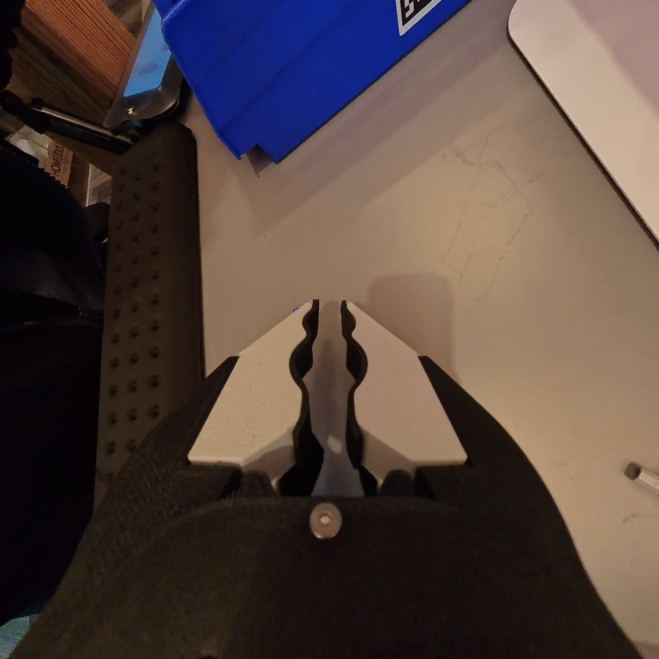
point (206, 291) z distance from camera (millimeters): 230
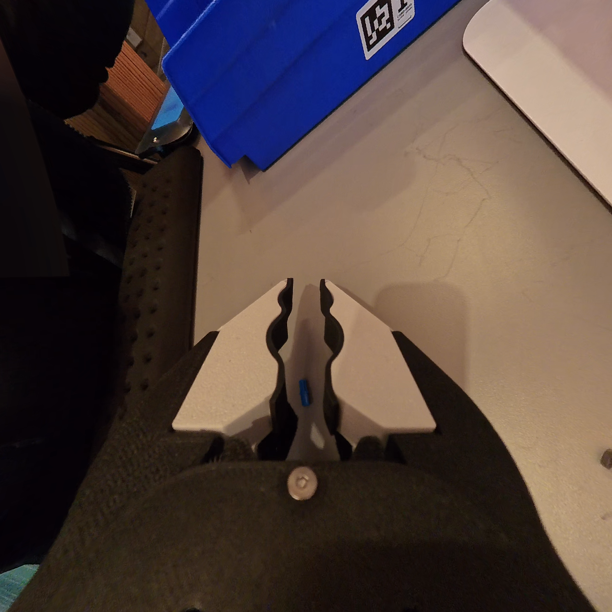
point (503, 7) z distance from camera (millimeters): 168
